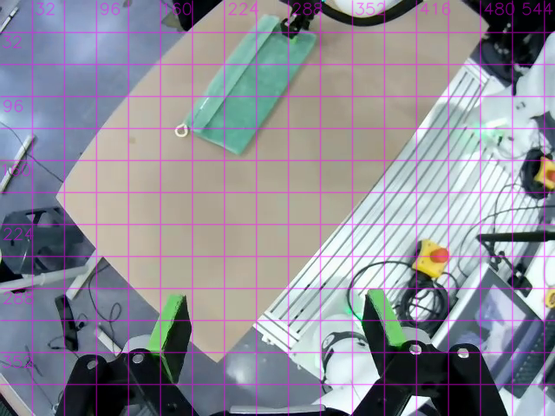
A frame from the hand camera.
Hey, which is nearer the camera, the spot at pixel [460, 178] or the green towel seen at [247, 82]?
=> The green towel seen at [247, 82] sits closer.
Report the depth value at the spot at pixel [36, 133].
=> Estimated at 167.2cm.
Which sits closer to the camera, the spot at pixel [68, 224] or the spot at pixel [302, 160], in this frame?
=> Pretty sure it's the spot at pixel [302, 160].
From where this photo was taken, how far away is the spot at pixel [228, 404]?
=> Somewhere near 152.3cm.
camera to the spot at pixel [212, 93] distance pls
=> Around 68.7cm.
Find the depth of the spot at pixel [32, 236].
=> Its depth is about 122.7cm.
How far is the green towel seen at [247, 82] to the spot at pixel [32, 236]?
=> Estimated: 133.2cm.
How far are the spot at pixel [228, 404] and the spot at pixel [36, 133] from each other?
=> About 213.9cm apart.
